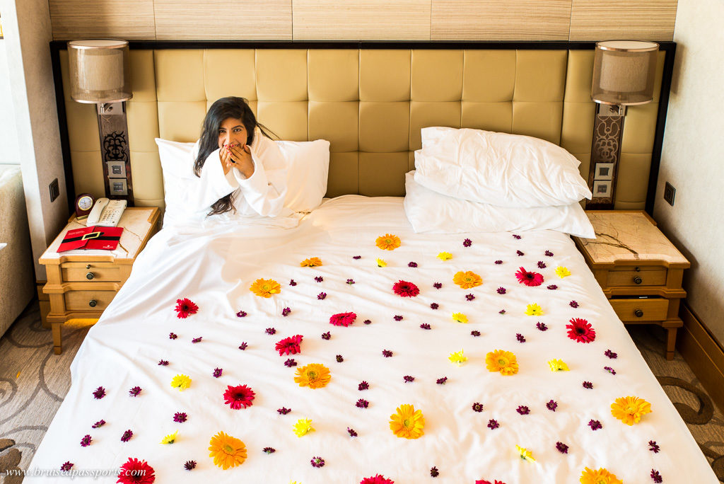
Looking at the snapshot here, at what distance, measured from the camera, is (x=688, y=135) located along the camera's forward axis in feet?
10.3

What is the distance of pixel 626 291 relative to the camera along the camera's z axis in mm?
3061

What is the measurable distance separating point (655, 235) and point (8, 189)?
306 centimetres

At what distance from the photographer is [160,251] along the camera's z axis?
275 cm

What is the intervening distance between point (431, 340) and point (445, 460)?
0.55 metres

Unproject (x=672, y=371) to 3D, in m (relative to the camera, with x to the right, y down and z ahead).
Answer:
(1.39, 0.58, 3.02)

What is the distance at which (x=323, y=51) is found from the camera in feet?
10.7

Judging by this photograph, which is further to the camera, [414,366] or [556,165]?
[556,165]

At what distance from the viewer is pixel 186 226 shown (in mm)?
2934

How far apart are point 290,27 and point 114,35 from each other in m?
0.86

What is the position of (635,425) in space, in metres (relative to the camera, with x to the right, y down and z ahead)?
(0.78, 0.52, 1.92)

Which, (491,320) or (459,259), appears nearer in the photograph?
(491,320)

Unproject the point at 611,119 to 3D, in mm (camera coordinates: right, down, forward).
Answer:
(1246, -611, 3359)

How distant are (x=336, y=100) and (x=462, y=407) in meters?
1.83

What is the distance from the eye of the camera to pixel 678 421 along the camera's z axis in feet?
6.44

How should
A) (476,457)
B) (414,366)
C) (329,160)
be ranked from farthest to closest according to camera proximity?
(329,160), (414,366), (476,457)

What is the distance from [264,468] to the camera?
1760 millimetres

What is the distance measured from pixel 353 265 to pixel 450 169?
0.72m

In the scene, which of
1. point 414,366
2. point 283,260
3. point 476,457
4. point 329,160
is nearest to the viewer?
point 476,457

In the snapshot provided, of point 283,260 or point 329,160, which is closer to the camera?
point 283,260

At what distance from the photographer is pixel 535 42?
3.29 metres

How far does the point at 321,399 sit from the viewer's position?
79.1 inches

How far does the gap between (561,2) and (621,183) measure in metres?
0.96
